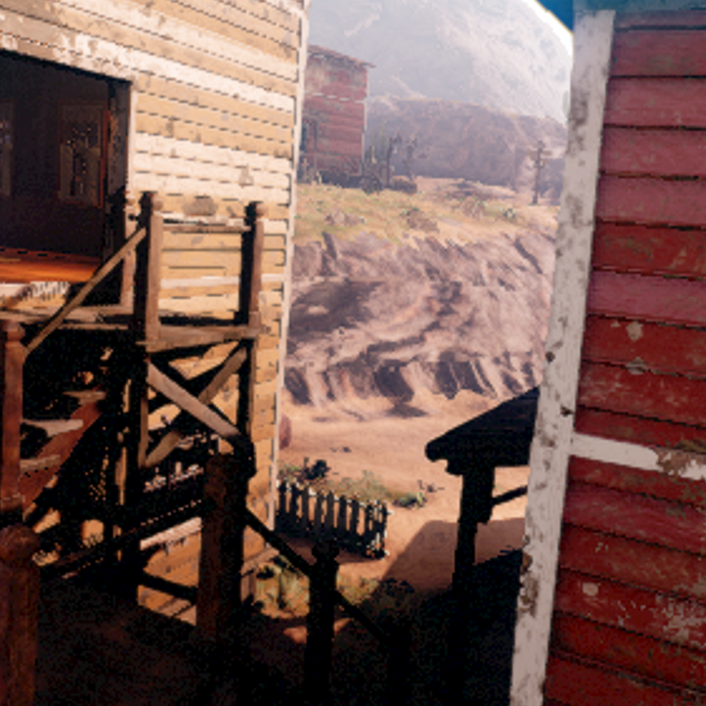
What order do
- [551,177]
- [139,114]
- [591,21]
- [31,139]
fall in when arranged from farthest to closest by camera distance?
[551,177] > [31,139] > [139,114] > [591,21]

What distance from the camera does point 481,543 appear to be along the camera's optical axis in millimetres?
15252

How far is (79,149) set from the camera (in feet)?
105

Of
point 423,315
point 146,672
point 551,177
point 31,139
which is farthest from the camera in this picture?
point 551,177

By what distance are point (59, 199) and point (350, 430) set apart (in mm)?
11227

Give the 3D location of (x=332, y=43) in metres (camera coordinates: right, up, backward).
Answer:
(-1.59, 28.91, -73.32)

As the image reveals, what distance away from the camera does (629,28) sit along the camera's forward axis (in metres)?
3.34

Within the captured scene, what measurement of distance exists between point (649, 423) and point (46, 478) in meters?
4.55

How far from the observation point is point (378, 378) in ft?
87.4

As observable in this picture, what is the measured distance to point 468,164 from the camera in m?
58.6

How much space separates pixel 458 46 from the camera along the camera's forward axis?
235ft

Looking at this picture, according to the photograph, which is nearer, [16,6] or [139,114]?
[16,6]

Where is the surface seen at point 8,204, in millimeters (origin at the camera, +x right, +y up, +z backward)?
(-5741, 2589, -14267)

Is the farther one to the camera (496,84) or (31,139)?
(496,84)

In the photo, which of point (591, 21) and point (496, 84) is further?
point (496, 84)

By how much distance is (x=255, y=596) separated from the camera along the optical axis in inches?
493

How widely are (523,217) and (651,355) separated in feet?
109

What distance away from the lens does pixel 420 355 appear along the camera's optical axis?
2733 cm

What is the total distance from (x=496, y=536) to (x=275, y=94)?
934 cm

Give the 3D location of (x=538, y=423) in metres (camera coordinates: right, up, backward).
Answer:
(0.89, -0.32, -3.75)

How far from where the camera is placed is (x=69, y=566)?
12.8 feet

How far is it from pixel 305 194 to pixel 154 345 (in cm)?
2873

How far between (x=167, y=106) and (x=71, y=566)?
651 centimetres
